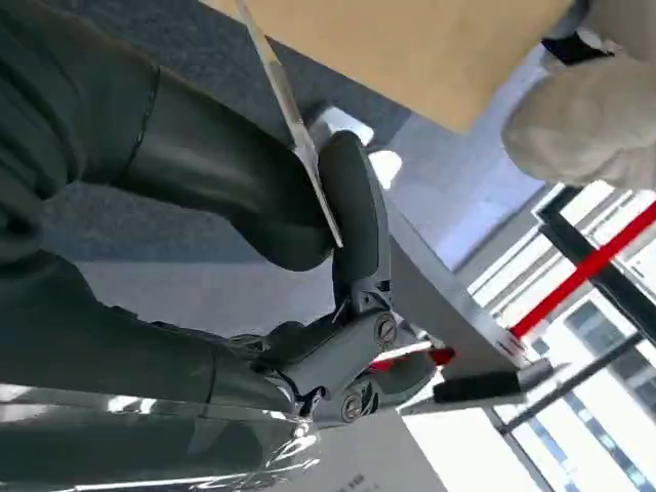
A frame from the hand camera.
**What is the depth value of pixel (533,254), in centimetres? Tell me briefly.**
Relative to the camera, pixel (533,254) sits at a depth of 362.3 centimetres.

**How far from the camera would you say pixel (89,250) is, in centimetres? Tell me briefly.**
Measured from the camera, pixel (89,250) is 140.3 centimetres away.

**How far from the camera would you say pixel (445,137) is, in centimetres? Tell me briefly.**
The estimated depth of pixel (445,137) from the camera is 202.2 centimetres.

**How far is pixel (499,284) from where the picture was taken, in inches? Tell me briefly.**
The range from the camera to pixel (499,284) is 148.8 inches.

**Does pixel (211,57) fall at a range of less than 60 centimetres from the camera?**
No

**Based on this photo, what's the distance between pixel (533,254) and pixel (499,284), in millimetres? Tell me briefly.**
The straight-line distance between pixel (533,254) and pixel (499,284) is 382 millimetres.

